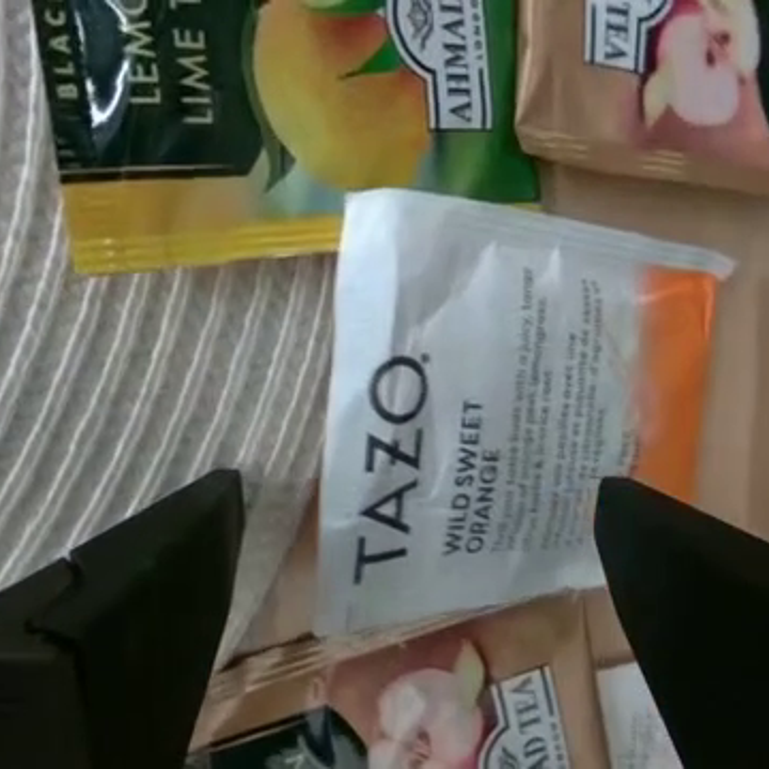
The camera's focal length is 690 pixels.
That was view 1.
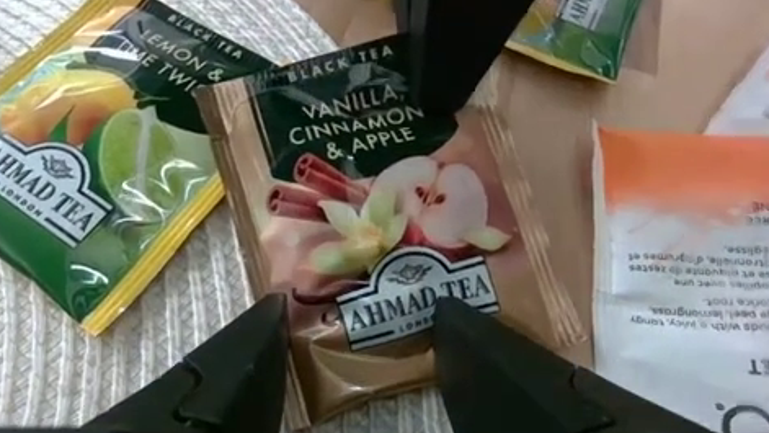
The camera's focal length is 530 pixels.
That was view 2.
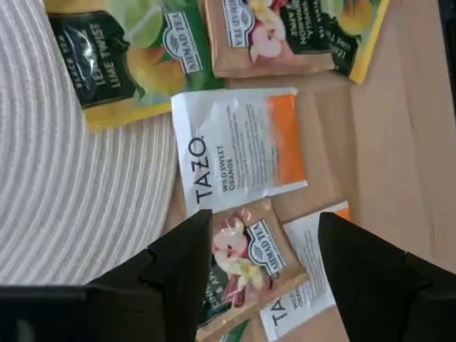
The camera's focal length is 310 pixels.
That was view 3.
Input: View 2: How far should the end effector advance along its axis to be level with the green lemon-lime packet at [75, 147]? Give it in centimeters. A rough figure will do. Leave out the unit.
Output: 2
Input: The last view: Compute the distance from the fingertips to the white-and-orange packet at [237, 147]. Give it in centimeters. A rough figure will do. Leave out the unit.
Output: 8
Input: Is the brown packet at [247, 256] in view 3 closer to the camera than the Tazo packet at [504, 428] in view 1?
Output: no
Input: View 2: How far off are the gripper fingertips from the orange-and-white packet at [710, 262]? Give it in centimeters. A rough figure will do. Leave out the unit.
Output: 8
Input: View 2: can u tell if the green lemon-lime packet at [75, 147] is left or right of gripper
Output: left
